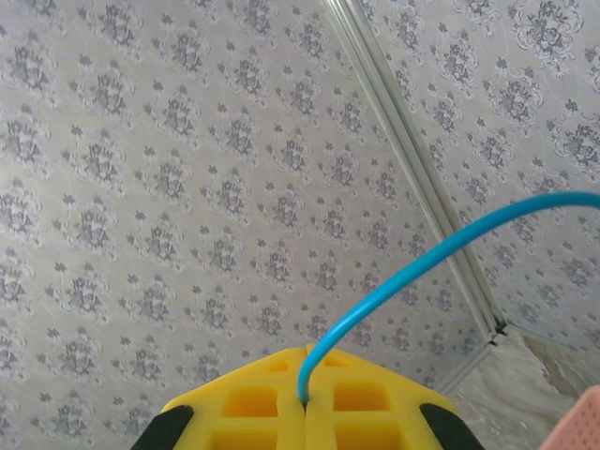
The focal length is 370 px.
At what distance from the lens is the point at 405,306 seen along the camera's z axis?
0.67 m

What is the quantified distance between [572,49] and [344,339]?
49.5 centimetres

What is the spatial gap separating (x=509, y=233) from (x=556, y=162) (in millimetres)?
162

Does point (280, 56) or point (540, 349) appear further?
point (540, 349)

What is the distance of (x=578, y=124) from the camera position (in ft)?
1.25

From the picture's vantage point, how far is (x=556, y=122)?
40.1 centimetres

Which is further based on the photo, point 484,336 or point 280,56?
point 484,336

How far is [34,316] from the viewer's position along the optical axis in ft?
1.50

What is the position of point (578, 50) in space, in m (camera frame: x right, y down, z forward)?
(0.263, -0.166, 0.344)

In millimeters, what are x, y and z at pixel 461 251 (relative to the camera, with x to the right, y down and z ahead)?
(292, 48, 664)

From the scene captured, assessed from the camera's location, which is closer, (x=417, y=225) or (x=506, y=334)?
(x=417, y=225)

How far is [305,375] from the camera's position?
6.5 centimetres

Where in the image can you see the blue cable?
[450, 246]

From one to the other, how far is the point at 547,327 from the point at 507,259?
14.6cm

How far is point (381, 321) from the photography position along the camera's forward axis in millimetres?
651

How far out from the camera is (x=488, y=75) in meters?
0.43

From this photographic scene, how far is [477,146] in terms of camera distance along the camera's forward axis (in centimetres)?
51.5

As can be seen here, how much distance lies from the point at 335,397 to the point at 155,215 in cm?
47.7
